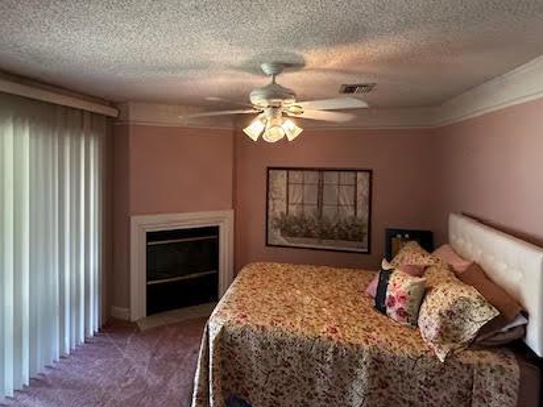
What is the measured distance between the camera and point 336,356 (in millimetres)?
2488

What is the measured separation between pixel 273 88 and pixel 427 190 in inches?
114

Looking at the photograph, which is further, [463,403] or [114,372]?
[114,372]

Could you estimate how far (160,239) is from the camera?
13.7ft

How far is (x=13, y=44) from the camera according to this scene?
5.85 ft

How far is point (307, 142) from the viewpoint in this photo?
15.2 feet

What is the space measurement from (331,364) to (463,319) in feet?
2.66

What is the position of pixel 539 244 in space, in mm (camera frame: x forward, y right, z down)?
(2421, 1533, 219)

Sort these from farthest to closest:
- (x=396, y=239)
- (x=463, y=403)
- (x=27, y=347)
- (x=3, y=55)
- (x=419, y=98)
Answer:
(x=396, y=239) > (x=419, y=98) > (x=27, y=347) > (x=463, y=403) > (x=3, y=55)

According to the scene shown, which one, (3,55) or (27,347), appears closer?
(3,55)

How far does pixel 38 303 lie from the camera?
2.95 meters

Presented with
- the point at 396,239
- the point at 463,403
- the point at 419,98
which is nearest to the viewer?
the point at 463,403

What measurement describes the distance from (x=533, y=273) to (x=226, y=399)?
200 cm

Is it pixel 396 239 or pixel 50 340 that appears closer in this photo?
pixel 50 340

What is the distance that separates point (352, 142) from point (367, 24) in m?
3.00

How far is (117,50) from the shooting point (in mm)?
1940

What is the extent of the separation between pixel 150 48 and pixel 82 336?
289cm

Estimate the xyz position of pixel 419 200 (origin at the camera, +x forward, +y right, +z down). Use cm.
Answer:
(455, 165, -5)

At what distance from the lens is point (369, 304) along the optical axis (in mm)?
3103

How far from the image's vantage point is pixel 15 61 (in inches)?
83.2

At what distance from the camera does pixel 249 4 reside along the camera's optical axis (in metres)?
1.39

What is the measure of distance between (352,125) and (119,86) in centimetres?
271

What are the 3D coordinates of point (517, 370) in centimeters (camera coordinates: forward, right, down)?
(230, 130, 88)
